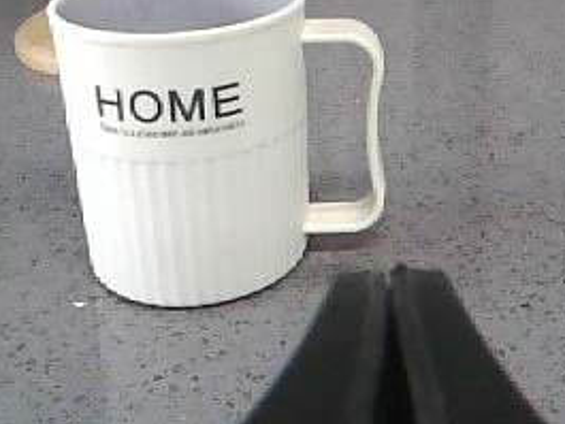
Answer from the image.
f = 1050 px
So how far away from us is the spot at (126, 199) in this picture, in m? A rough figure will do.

0.34 metres.

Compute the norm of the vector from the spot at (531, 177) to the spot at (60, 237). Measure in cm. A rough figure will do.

19 centimetres.

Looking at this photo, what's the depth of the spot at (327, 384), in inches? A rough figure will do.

4 inches.

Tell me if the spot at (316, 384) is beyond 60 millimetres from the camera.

Yes.

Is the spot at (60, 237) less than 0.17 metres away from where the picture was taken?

No.

